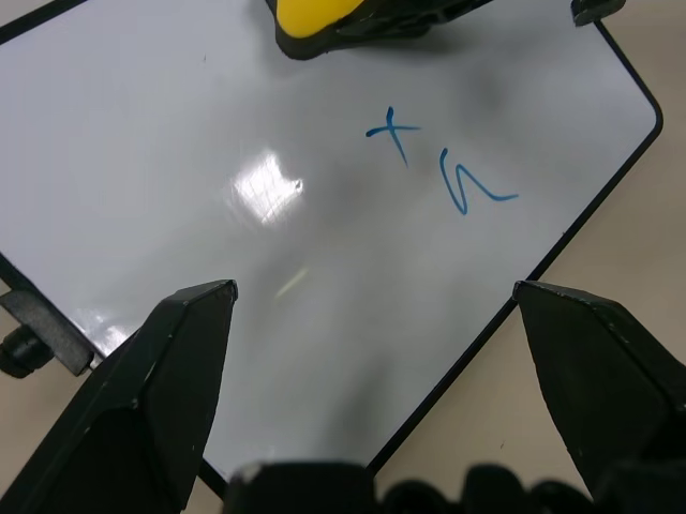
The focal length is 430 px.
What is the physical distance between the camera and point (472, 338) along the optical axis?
0.583 ft

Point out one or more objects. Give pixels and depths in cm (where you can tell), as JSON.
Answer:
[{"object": "drawings", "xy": [440, 162], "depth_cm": 18.4}, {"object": "black side knob", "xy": [21, 347]}]

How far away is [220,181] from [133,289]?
0.05m

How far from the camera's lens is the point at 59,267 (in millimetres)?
128

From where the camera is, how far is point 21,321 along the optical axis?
11.6 cm

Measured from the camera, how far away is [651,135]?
0.22m

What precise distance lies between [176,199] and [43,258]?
0.04 meters

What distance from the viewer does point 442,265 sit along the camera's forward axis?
0.18 meters

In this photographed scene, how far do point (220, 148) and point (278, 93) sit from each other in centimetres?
3.2

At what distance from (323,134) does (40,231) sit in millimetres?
102

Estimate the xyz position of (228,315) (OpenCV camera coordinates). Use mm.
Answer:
(-27, 13, 100)

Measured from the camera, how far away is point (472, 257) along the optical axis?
0.18 m

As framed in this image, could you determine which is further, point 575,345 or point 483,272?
point 483,272

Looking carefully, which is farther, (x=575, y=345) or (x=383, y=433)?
(x=383, y=433)

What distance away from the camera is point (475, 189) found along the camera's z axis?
0.19 meters

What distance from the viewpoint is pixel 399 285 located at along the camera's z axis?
171mm

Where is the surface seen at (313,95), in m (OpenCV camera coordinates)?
(-0.012, -0.065, 0.167)
